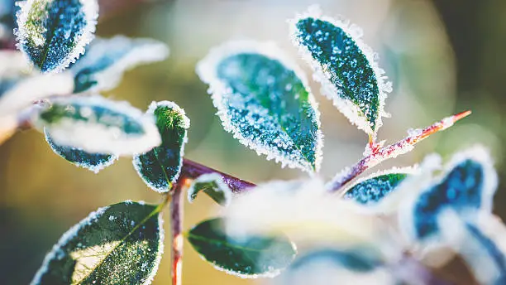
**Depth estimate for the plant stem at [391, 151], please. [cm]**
About 11.9cm.

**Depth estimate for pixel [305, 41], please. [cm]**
About 12.0cm.

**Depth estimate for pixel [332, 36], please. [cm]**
About 12.1cm.

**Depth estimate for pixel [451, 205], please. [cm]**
About 12.0cm.

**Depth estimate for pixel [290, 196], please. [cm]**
About 10.4cm.

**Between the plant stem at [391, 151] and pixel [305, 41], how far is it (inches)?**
Best guess: 0.9in.

